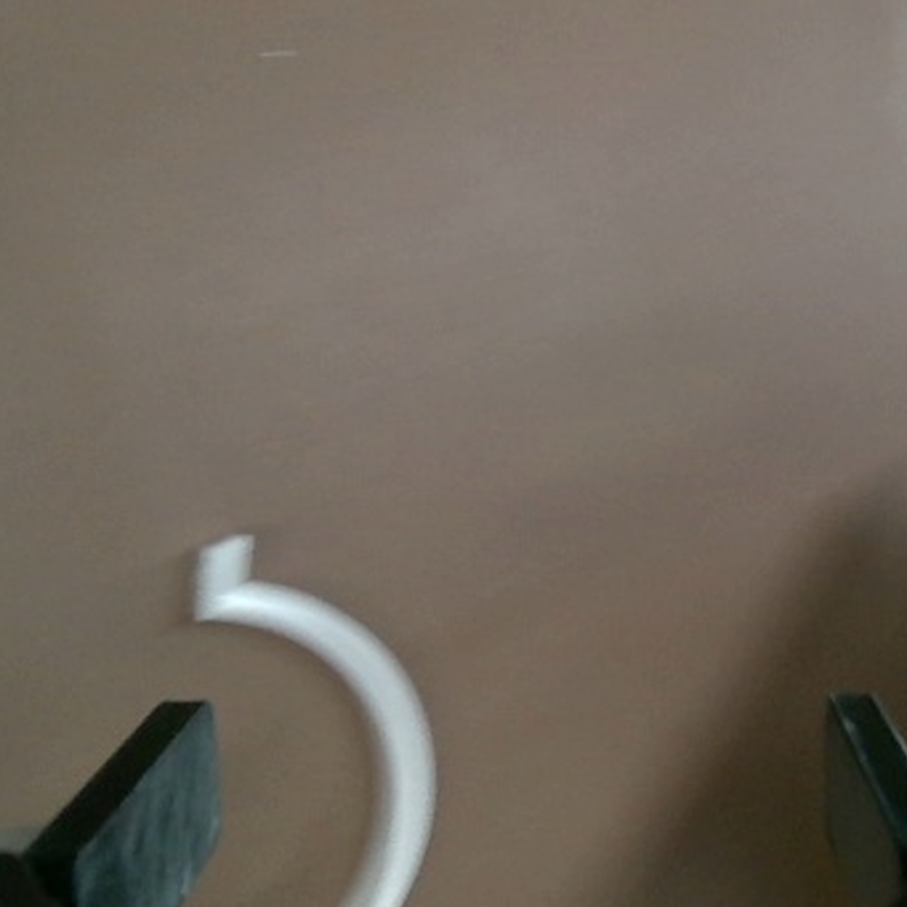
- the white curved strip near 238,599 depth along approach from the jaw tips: 209mm.
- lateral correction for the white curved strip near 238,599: Left.
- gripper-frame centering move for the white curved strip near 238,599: 120mm left, then 55mm down.
